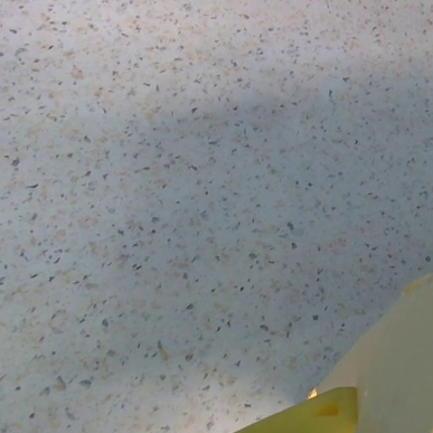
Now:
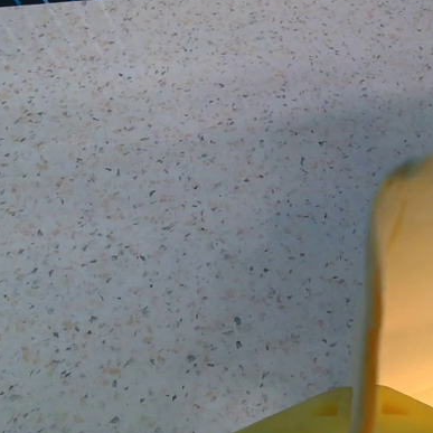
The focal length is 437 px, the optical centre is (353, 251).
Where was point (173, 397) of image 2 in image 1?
[241, 290]
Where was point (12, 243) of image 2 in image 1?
[59, 148]
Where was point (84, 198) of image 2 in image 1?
[126, 111]
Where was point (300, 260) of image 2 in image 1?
[338, 179]
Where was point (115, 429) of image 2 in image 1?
[191, 315]
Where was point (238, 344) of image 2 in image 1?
[293, 246]
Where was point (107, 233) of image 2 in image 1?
[155, 145]
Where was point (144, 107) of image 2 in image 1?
[173, 30]
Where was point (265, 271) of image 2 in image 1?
[309, 186]
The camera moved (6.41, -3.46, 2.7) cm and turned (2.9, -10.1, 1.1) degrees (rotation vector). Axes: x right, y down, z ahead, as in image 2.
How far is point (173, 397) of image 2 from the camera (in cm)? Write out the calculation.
Same point in image 1: (241, 290)
Lens distortion: small
With the camera's turn undone = (241, 290) rotated by (-2.9, 10.1, -1.1) degrees = (321, 312)
Shift in x = 321 - 173 = 148 px
Pixels from centre = 321 - 353 = -32 px
Depth = (focal length * move right - pixels from centre * move ahead) / shift = (437 * 6.41 - (-32) * 2.7) / 148 = (2801.17 - (-86.4)) / 148 = 2887.57 / 148 = 19.5 cm
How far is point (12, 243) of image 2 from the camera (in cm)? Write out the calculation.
Same point in image 1: (59, 148)
Lens distortion: too large to triangulate
Depth by eye ≈ 22.2 cm
